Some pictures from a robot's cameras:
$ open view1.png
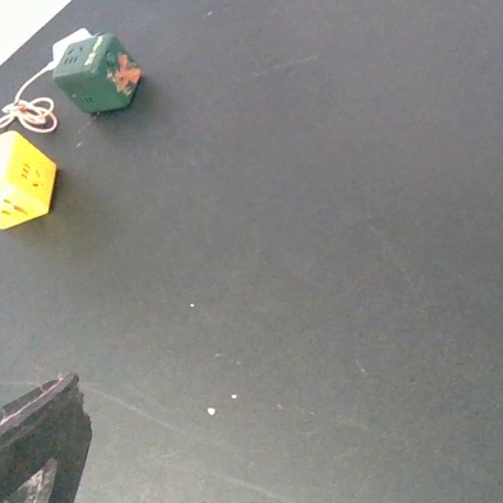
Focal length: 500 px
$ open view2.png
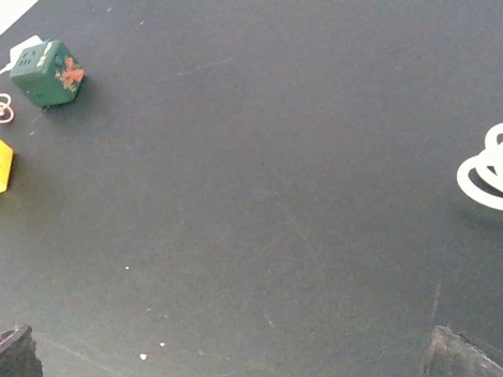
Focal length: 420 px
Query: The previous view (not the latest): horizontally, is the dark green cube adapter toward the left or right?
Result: Left.
